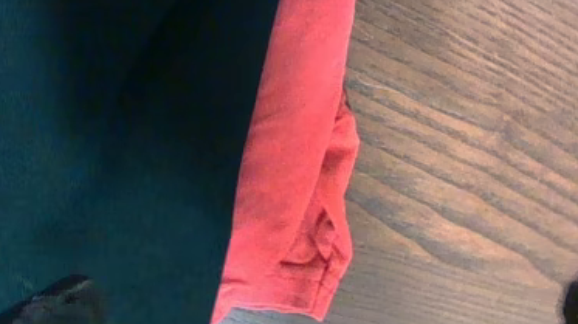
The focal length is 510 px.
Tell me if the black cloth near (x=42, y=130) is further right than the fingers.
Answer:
No
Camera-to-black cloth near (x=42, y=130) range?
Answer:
Around 16.1 centimeters
